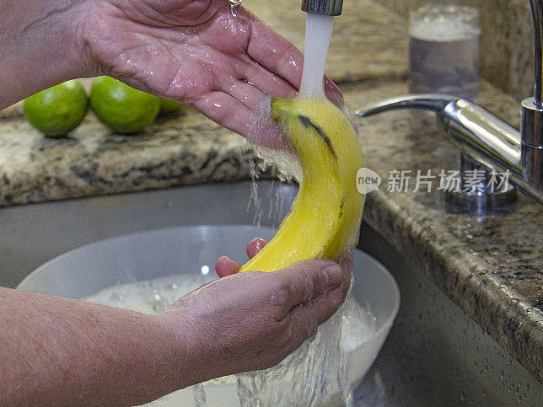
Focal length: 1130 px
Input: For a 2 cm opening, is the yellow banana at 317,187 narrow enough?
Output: No.
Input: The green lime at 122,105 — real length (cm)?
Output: 5.6 cm.
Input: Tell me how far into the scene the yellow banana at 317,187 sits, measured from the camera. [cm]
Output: 71.3 cm.
